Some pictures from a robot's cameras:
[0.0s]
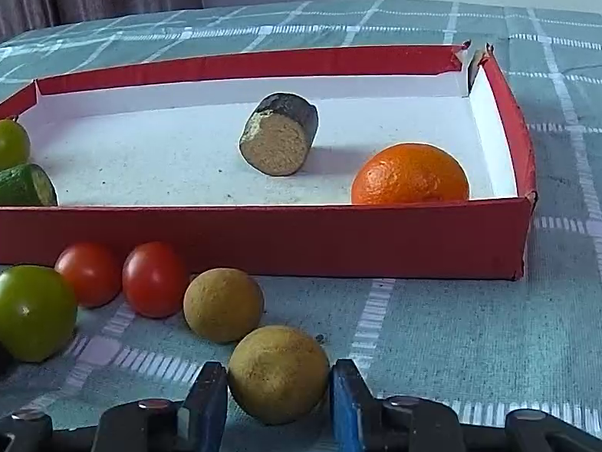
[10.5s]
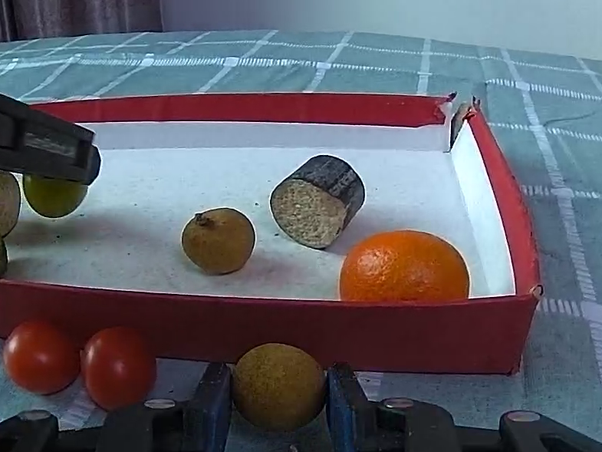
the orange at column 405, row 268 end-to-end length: 4.4 cm.
